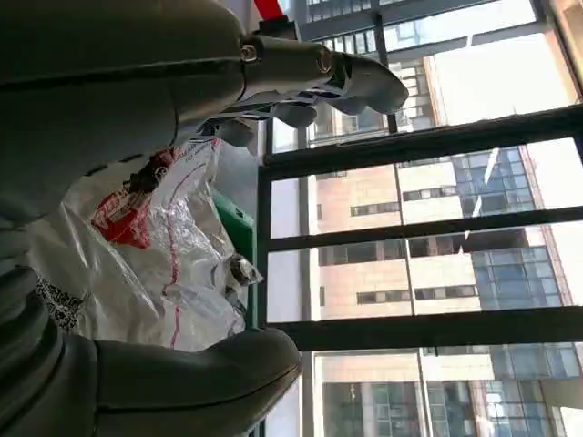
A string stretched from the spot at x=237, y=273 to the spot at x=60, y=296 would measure 18.3 cm.
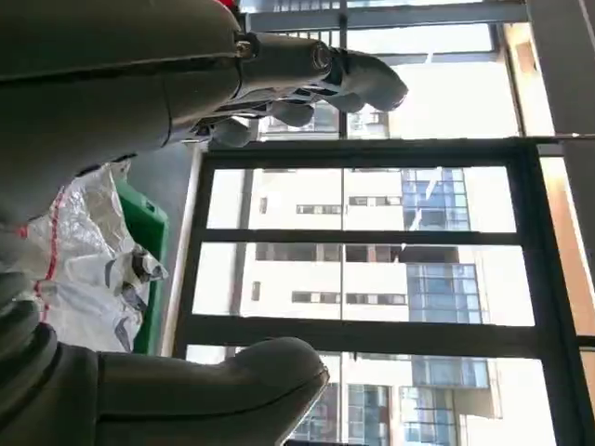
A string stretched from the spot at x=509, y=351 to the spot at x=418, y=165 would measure 65.3 cm.
